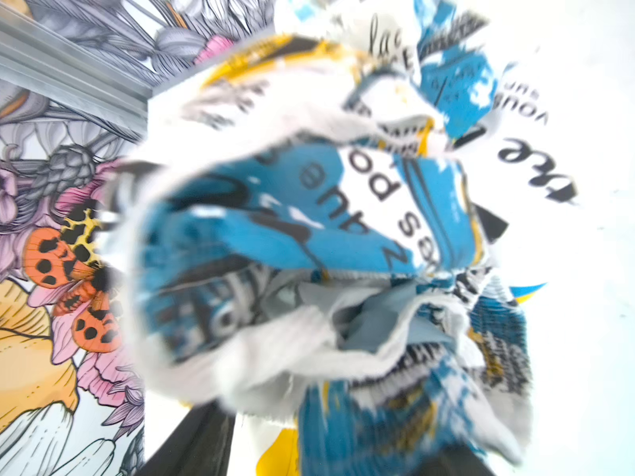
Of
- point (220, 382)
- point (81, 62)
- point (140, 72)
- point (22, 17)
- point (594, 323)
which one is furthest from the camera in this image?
point (140, 72)

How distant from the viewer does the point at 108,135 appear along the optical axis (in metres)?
0.311

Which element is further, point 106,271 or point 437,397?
point 106,271

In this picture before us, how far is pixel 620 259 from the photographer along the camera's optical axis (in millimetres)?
123

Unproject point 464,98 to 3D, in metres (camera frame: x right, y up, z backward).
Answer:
(0.067, 0.059, -0.120)

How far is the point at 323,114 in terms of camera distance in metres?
0.066

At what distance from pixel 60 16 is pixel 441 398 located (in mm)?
373

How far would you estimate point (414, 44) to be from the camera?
12.0 centimetres

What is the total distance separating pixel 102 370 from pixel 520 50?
1.428ft

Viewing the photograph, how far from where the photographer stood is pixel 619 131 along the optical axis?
4.93 inches

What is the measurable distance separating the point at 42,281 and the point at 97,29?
0.227 meters

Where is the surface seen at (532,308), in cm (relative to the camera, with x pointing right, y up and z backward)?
(10.8, -3.3, -13.7)

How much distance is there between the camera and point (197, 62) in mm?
285

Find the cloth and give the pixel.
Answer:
(313, 246)

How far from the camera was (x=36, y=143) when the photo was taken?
25.4 cm

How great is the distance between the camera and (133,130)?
1.094 ft

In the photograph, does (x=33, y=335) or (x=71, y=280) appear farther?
(x=71, y=280)

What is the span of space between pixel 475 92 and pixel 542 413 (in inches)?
5.76
